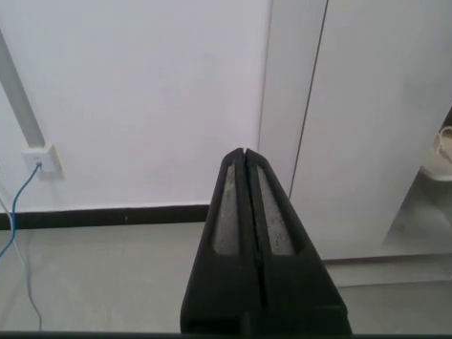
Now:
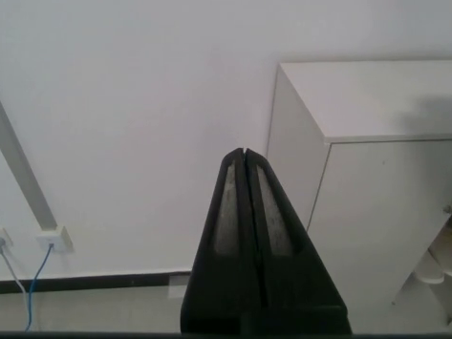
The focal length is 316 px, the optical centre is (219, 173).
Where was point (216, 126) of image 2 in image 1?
[210, 14]
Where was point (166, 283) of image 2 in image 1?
[158, 220]
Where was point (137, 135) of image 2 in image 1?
[126, 24]
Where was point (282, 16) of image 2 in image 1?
out of view
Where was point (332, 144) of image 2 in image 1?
out of view
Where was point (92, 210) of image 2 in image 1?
[81, 123]
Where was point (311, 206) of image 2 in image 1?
[311, 35]
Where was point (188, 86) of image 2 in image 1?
out of view
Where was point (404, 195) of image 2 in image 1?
[415, 23]
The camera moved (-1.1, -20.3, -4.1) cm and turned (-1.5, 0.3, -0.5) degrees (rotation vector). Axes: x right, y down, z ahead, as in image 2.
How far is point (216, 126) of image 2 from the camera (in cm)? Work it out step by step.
Same point in image 1: (210, 14)
Lens distortion: small
Without the rotation = (210, 14) rotated by (1.5, -0.3, 0.5) degrees = (210, 3)
Shift in y = 3 - 126 = -123 px
Pixels from centre = 3 - 173 = -170 px
Depth = (focal length * move down - pixels from centre * move ahead) / shift = (316 * (-20.3) - (-170) * (-4.1)) / (-123) = (-6414.8 - 697) / (-123) = -7111.8 / (-123) = 57.8 cm
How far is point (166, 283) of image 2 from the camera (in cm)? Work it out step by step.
Same point in image 1: (158, 220)
Lens distortion: small
Without the rotation = (158, 220) rotated by (1.5, -0.3, 0.5) degrees = (156, 211)
Shift in y = 211 - 283 = -72 px
Pixels from centre = 211 - 173 = 38 px
Depth = (focal length * move down - pixels from centre * move ahead) / shift = (316 * (-20.3) - 38 * (-4.1)) / (-72) = (-6414.8 - (-155.8)) / (-72) = -6259 / (-72) = 86.9 cm
